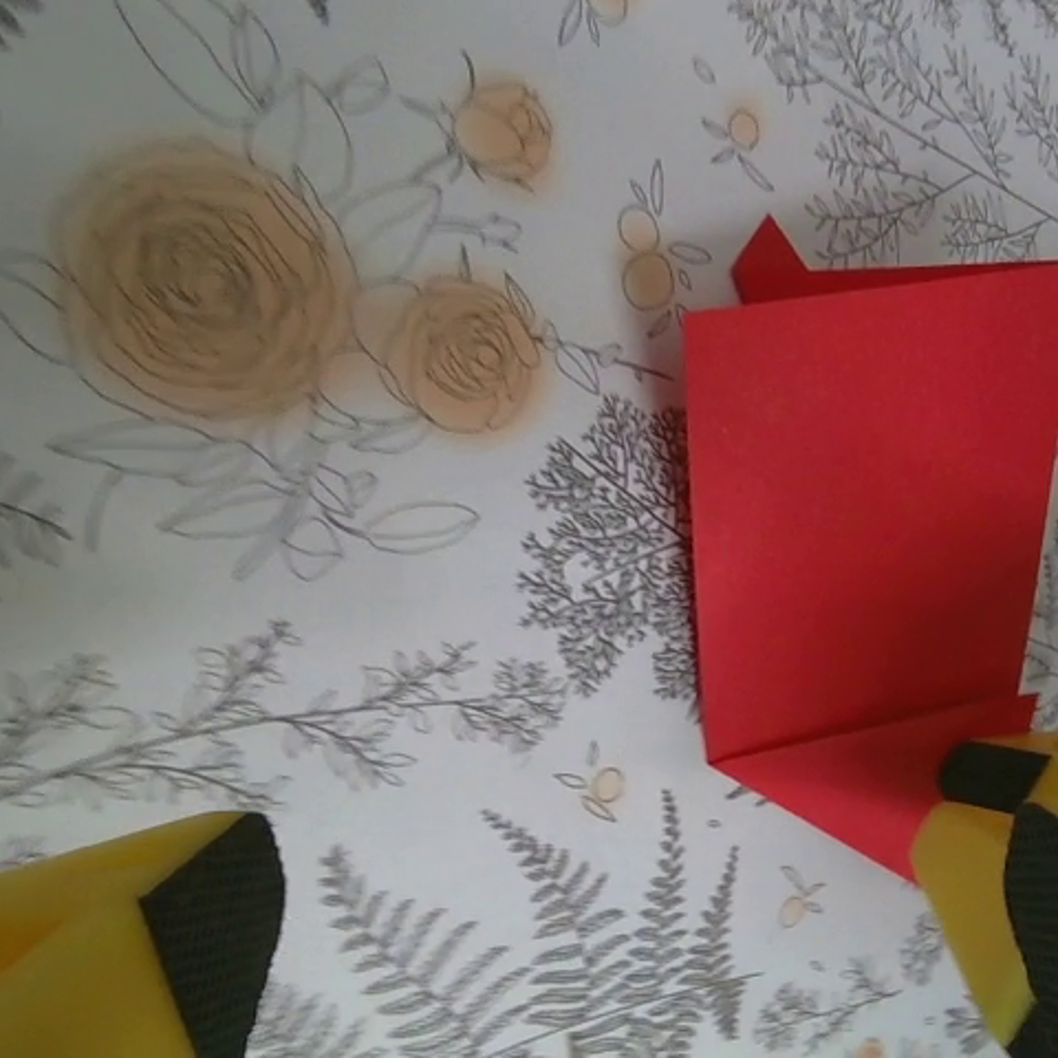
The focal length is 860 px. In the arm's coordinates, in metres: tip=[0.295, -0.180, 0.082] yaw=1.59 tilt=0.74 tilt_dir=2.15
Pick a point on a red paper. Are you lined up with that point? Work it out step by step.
Red paper: at (873, 408)
Where the gripper would land if lowered straight down: (397, 706)
Offset right in the picture ~ 0.093 m
Offset up in the picture ~ 0.051 m
Picture right, in the arm's axes = (cos(yaw), sin(yaw)) = (cos(1.59), sin(1.59)) = (-0.019, 1.000)
Picture up, in the arm's axes = (-sin(yaw), cos(yaw)) = (-1.000, -0.019)
Move = offset right * picture right + offset up * picture up = 0.093 * (-0.019, 1.000) + 0.051 * (-1.000, -0.019) = (-0.053, 0.092) m
Target = tip + move = (0.295, -0.180) + (-0.053, 0.092) = (0.242, -0.088) m
Distance to move = sqrt((-0.053)**2 + 0.092**2) = 0.106 m
Lined up (within 0.02 m)? 0.106 >= 0.02, so no
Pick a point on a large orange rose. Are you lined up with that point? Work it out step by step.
Large orange rose: at (212, 285)
Where the gripper would land if lowered straight down: (397, 706)
Offset right in the picture ~ -0.027 m
Offset up in the picture ~ 0.069 m
Picture right, in the arm's axes = (cos(yaw), sin(yaw)) = (cos(1.59), sin(1.59)) = (-0.019, 1.000)
Picture up, in the arm's axes = (-sin(yaw), cos(yaw)) = (-1.000, -0.019)
Move = offset right * picture right + offset up * picture up = -0.027 * (-0.019, 1.000) + 0.069 * (-1.000, -0.019) = (-0.068, -0.028) m
Target = tip + move = (0.295, -0.180) + (-0.068, -0.028) = (0.227, -0.208) m
Distance to move = sqrt((-0.068)**2 + (-0.028)**2) = 0.074 m
Lined up (within 0.02 m)? 0.074 >= 0.02, so no
